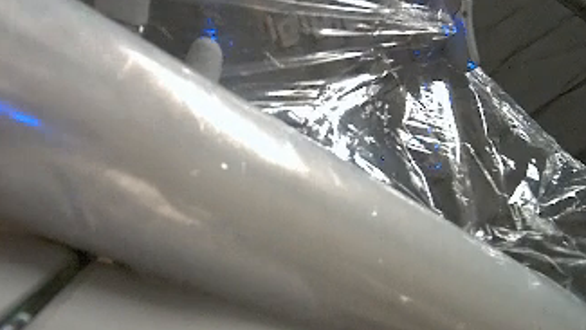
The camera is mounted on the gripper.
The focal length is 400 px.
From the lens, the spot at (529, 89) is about twenty-five inches away.
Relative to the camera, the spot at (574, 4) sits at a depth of twenty-seven inches.
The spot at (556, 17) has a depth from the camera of twenty-seven inches.
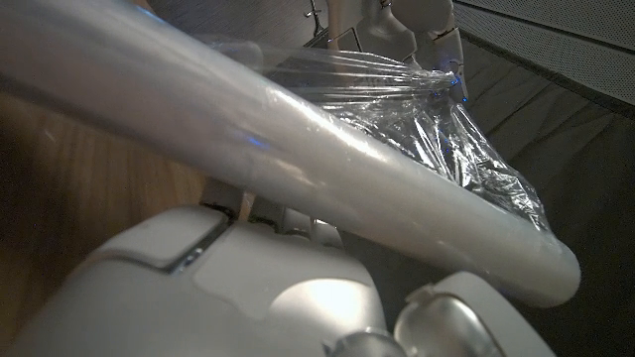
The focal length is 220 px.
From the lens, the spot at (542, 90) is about twenty-one inches away.
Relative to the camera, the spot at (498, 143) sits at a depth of twenty-one inches.
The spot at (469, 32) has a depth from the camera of twenty-six inches.
